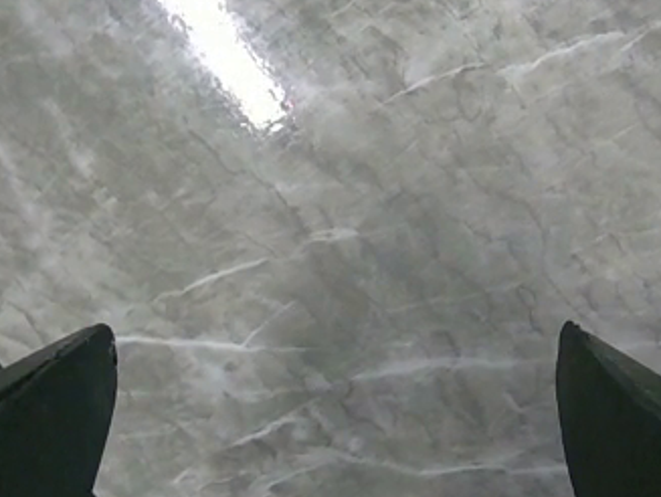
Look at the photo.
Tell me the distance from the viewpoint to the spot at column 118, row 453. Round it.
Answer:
Looks like 22 cm.
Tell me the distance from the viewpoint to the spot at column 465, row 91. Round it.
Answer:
Looks like 18 cm.
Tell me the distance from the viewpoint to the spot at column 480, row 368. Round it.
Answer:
Looks like 19 cm.
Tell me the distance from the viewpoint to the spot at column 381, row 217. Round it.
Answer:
Looks like 19 cm.
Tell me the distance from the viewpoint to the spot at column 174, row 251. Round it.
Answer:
Looks like 20 cm.
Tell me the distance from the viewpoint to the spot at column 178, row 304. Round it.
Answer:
Looks like 20 cm.
